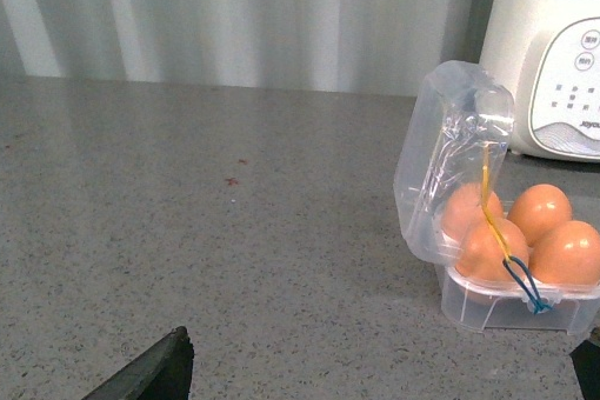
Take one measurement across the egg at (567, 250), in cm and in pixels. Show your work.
Real size ≈ 3.7 cm
Endpoints: (567, 221), (567, 284)
Size in pixels = 284 − 221 = 63 px
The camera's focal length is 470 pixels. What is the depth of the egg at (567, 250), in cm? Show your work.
Depth = focal length × real size ÷ size in pixels = 470 × 3.7 ÷ 63 = 27.6 cm
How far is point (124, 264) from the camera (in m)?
0.320
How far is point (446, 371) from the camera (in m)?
0.250
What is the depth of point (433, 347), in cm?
26.5
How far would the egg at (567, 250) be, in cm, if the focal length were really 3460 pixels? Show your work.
Depth = focal length × real size ÷ size in pixels = 3460 × 3.7 ÷ 63 = 203.2 cm
